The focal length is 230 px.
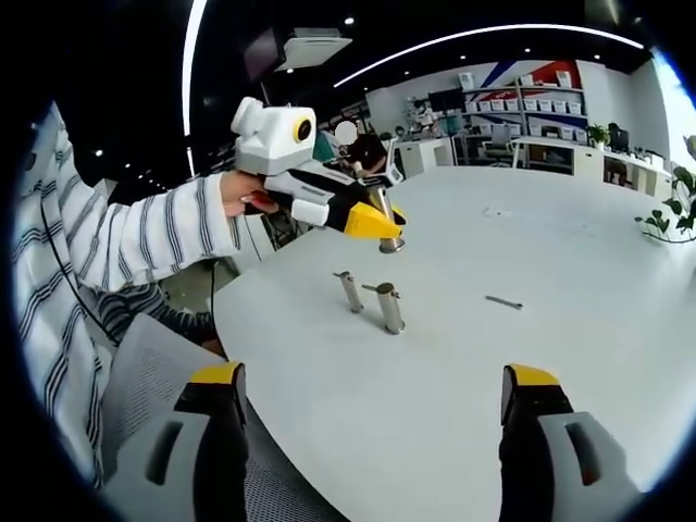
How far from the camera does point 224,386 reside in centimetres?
7.0

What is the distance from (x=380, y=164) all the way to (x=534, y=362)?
7.443 feet

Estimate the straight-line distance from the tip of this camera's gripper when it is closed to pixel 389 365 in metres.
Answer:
0.118

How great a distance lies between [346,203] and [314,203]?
27mm

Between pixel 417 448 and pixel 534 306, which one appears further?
pixel 534 306

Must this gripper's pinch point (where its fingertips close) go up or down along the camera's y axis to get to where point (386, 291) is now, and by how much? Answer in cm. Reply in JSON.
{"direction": "up", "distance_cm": 3.5}

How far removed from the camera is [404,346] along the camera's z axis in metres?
0.249

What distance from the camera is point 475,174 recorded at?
0.812m

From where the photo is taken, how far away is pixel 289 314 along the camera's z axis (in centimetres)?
35.4

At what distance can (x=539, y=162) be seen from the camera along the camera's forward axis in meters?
3.412

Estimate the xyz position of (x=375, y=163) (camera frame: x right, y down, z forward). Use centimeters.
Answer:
(12.8, -102.8, 214.9)

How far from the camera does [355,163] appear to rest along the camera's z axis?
2154mm

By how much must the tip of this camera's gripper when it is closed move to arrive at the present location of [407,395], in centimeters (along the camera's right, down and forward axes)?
(3.9, 6.3, 7.0)

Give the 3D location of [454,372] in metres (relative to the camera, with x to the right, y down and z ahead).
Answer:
(0.091, 0.107, 0.201)

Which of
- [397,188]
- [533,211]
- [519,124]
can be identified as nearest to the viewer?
[533,211]

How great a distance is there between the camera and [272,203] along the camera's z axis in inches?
9.08

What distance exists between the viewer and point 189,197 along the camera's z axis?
0.194 metres

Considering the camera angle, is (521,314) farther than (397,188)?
No

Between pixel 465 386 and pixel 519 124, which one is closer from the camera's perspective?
pixel 465 386

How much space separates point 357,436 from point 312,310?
8.43 inches

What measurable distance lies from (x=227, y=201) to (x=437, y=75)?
19.782 ft

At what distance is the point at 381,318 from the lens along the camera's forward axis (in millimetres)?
300

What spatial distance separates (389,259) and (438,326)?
186mm

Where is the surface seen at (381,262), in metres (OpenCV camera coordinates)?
(0.033, -0.006, 0.418)

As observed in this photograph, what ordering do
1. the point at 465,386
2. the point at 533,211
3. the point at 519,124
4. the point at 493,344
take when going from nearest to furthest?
1. the point at 465,386
2. the point at 493,344
3. the point at 533,211
4. the point at 519,124

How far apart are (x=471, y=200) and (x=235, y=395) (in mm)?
657

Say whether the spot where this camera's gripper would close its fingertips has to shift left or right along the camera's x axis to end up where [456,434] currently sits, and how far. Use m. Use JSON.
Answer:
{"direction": "right", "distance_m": 0.075}
